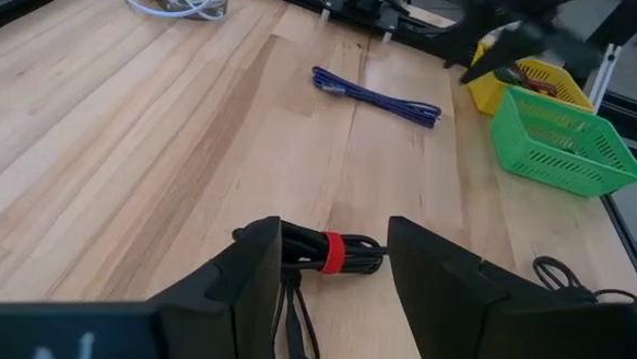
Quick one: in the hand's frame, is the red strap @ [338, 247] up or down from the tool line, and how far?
0.084m down

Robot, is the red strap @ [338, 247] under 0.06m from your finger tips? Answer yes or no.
no

